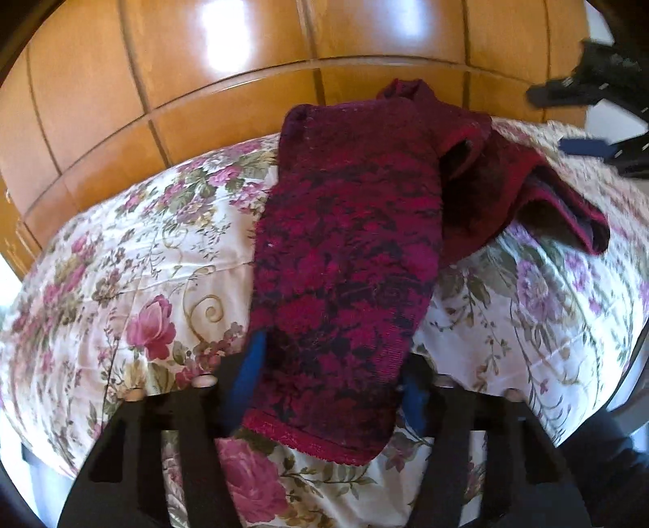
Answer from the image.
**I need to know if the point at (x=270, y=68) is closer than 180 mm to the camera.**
no

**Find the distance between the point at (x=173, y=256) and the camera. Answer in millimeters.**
217 mm

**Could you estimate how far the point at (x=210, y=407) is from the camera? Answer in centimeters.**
6.4 cm

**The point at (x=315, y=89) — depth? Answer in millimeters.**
406 mm

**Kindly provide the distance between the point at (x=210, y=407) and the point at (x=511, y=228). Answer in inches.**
9.3 in

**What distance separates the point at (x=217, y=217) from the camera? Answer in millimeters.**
249 mm

